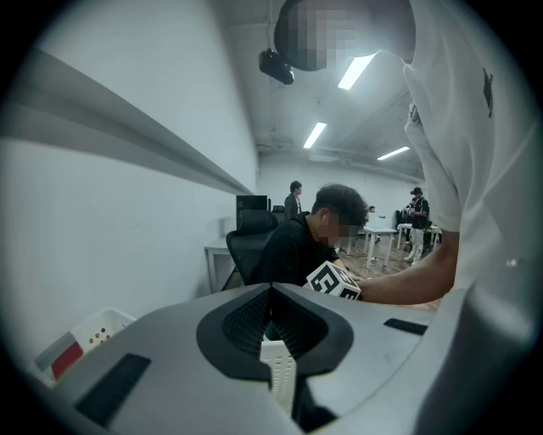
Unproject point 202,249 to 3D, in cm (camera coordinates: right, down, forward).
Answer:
(-63.0, 29.1, 105.6)

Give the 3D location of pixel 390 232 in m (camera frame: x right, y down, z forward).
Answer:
(2.013, 0.260, 1.715)

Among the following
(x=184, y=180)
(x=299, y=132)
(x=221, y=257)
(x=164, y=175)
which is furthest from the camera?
(x=299, y=132)

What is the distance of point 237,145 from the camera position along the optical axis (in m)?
1.716

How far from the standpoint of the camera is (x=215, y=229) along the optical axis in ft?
4.558

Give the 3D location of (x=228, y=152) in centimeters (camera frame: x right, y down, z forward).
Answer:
(-51.1, -75.8, 137.0)

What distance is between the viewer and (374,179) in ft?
14.569

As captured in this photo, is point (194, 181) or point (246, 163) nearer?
point (194, 181)

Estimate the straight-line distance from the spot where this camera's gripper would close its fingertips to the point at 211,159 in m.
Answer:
1.120

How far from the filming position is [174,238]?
707mm

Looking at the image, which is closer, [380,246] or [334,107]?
[334,107]

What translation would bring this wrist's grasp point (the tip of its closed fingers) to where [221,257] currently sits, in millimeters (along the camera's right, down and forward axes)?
(-660, 464, 1448)

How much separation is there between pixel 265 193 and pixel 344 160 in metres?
3.220

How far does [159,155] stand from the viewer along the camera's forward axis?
1.806 ft

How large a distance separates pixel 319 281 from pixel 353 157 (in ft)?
18.092

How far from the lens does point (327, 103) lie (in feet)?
7.171

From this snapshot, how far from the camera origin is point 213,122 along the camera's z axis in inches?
35.83

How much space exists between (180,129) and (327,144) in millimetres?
4693

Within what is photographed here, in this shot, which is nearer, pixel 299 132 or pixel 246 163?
pixel 246 163

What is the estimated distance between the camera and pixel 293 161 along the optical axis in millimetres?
4541

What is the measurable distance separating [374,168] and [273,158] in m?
4.235

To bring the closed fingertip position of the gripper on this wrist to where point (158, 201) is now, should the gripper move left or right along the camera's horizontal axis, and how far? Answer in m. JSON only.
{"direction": "left", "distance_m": 0.647}

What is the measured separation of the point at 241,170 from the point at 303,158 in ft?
11.126

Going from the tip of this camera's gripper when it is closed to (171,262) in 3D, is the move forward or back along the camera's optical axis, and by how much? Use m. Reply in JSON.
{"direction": "forward", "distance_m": 0.548}

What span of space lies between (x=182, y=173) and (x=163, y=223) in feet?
1.291

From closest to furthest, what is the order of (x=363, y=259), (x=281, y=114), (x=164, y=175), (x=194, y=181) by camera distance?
1. (x=164, y=175)
2. (x=194, y=181)
3. (x=363, y=259)
4. (x=281, y=114)

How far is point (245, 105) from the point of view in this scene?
83.12 inches
